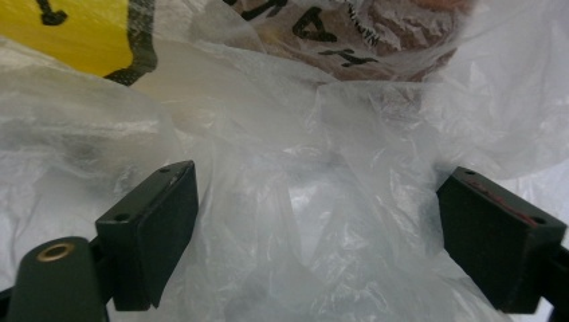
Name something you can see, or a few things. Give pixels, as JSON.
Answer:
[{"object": "brown goods", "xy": [375, 34]}]

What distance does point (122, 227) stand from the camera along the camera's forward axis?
6.2 cm

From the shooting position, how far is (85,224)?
0.304 feet
